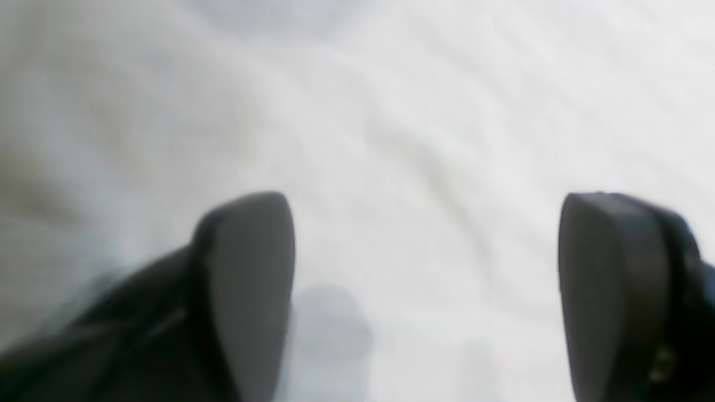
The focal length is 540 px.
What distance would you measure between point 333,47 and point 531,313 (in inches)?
4.62

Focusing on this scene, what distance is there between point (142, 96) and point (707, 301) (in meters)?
0.15

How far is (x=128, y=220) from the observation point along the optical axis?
15.8cm

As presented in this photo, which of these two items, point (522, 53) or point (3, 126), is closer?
point (3, 126)

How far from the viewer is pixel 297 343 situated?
0.528 ft

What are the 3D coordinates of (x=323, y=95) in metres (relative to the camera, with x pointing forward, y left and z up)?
(0.188, 0.010, 0.035)

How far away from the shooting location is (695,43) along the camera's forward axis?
0.882 feet

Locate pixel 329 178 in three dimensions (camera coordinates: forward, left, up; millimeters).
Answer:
(180, 8, 7)

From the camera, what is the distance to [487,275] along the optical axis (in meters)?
0.19

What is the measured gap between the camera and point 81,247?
0.15 m

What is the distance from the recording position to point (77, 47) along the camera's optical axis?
168 millimetres

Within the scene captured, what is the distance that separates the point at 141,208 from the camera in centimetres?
16.0

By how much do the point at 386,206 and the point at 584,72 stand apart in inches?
4.67

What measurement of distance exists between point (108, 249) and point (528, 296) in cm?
13.5

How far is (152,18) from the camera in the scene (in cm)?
17.8

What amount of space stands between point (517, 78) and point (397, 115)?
0.06 meters

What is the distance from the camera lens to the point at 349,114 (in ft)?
0.62

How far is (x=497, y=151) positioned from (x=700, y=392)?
0.468ft

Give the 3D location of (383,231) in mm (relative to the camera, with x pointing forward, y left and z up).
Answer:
(180, -9, -10)
